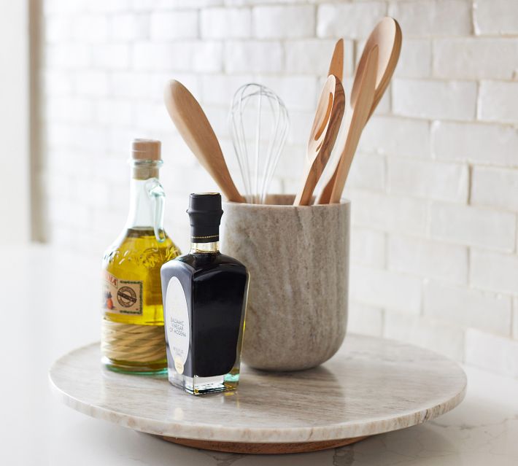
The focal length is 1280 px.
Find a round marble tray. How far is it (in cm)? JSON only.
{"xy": [273, 399], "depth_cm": 115.6}
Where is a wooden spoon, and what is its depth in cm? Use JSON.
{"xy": [384, 76], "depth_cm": 121.5}
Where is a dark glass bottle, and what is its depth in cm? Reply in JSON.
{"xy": [204, 305], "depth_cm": 114.0}
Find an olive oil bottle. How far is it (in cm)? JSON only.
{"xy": [136, 273], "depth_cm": 121.2}
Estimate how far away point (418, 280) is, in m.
1.478
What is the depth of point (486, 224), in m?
1.385
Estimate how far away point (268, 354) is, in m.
1.211
